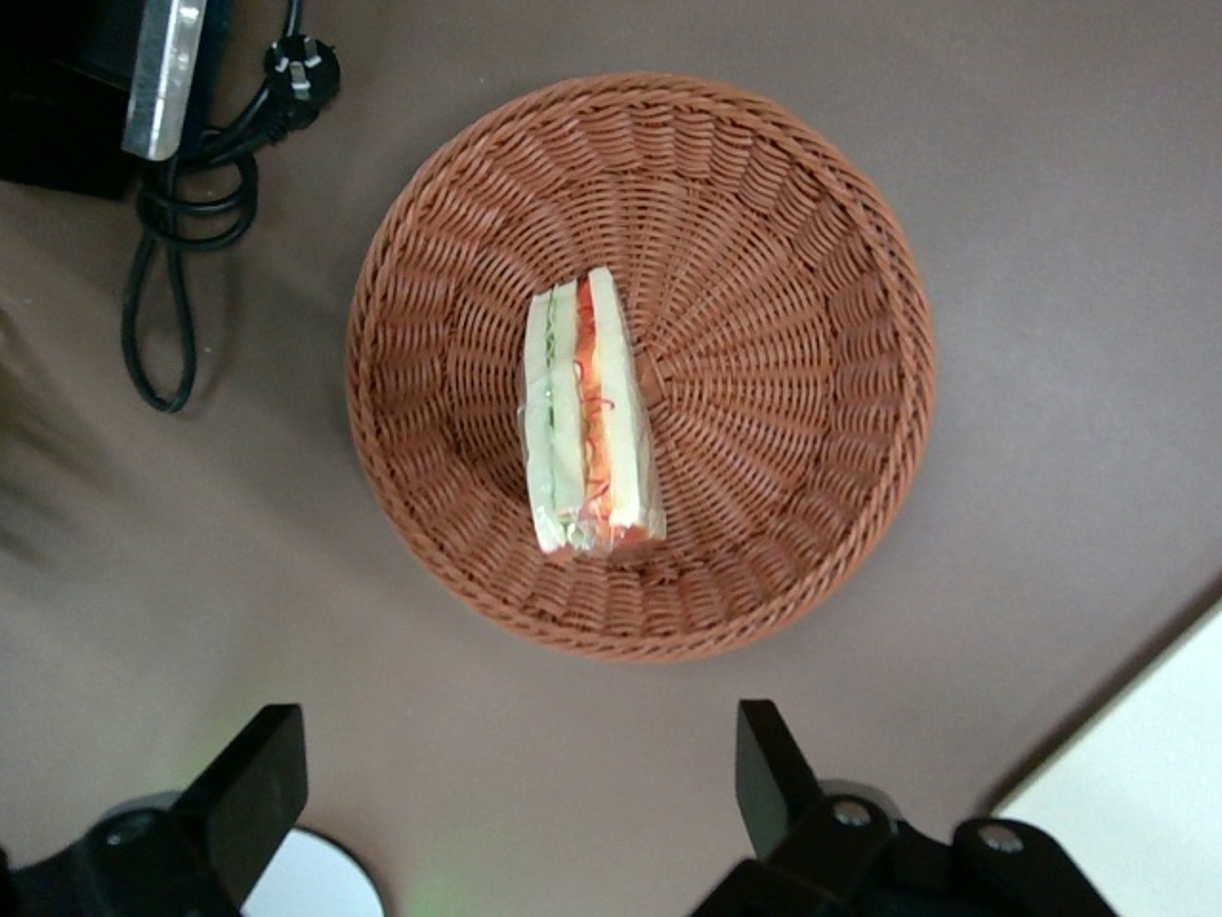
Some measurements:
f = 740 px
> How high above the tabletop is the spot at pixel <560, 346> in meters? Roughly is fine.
It's 0.06 m up.
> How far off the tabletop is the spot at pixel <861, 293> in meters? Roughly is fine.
It's 0.04 m up.
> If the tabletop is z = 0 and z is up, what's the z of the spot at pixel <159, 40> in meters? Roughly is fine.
It's 0.10 m up.
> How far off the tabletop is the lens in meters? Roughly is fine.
The camera is at 0.42 m.
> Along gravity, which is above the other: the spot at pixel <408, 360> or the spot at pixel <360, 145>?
The spot at pixel <408, 360> is higher.
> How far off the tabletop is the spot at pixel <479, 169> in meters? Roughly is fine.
It's 0.05 m up.
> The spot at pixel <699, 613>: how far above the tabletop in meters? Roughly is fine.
It's 0.05 m up.
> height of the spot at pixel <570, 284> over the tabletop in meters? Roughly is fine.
Its height is 0.03 m.
